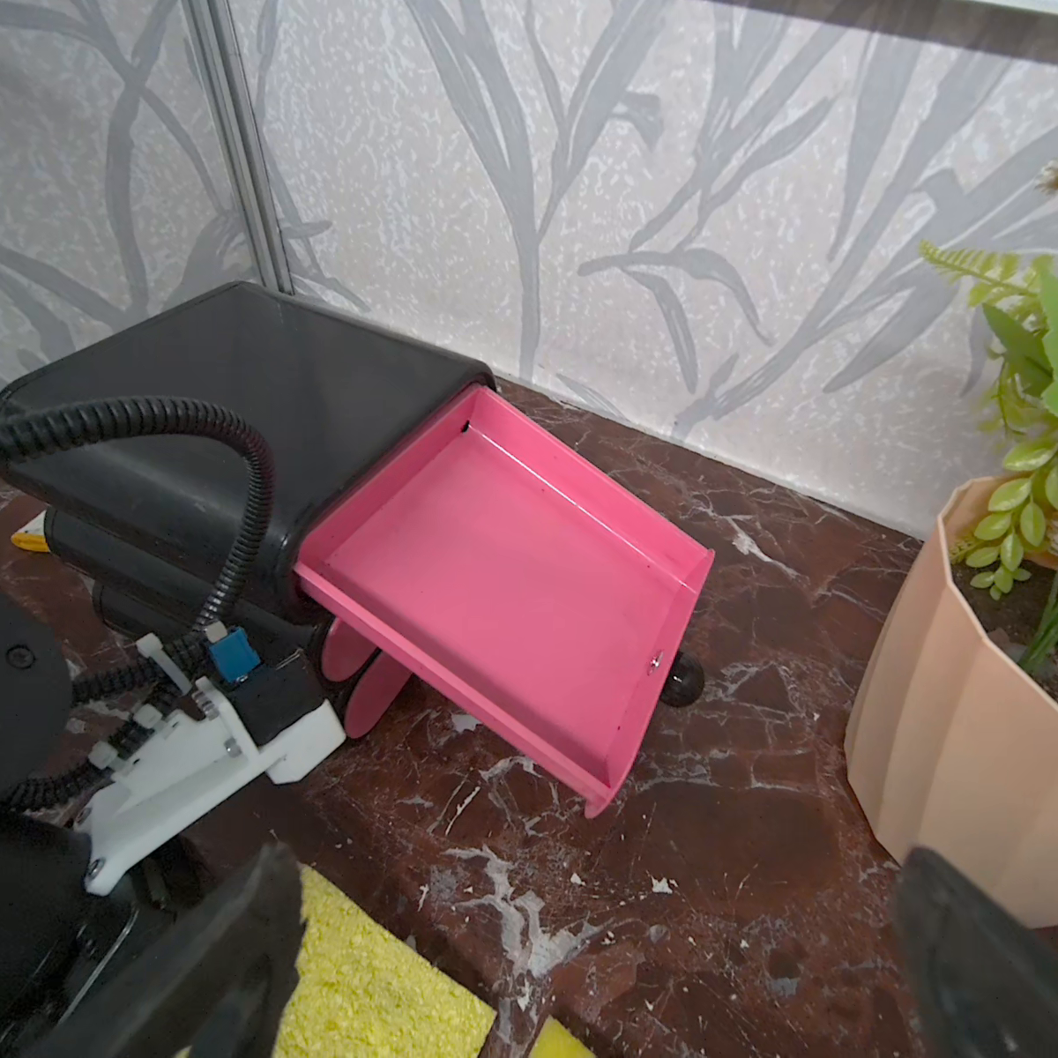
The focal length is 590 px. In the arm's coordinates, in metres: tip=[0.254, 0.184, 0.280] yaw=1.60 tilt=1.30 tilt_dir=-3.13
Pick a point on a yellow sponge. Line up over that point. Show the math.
Yellow sponge: at (374, 1004)
Spot straight below the gripper: below the image
Error right in the image ≈ -0.089 m
Error up in the image ≈ 0.031 m
Image right, in the arm's axes = (cos(yaw), sin(yaw)) = (cos(1.60), sin(1.60)) = (-0.029, 1.000)
Image up, in the arm's axes = (-sin(yaw), cos(yaw)) = (-1.000, -0.029)
Move = error right × image right + error up × image up = -0.089 × (-0.029, 1.000) + 0.031 × (-1.000, -0.029) = (-0.028, -0.090) m
New position = tip + move = (0.254, 0.184) + (-0.028, -0.090) = (0.226, 0.094) m
Length of the move = √((-0.028)² + (-0.090)²) = 0.094 m
Lined up before moving (within 0.02 m)? 0.094 ≥ 0.02, so no
